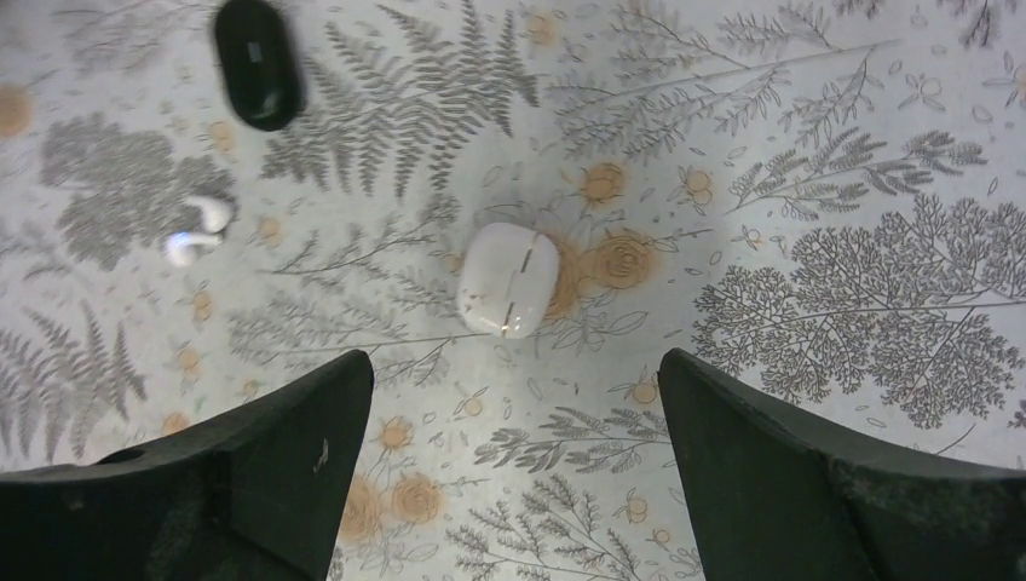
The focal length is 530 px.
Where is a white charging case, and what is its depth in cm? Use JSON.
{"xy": [511, 260], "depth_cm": 24.5}
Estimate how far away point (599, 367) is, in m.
0.27
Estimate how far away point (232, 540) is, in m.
0.08
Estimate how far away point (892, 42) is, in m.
0.23
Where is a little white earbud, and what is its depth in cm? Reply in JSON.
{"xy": [215, 208], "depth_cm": 28.0}
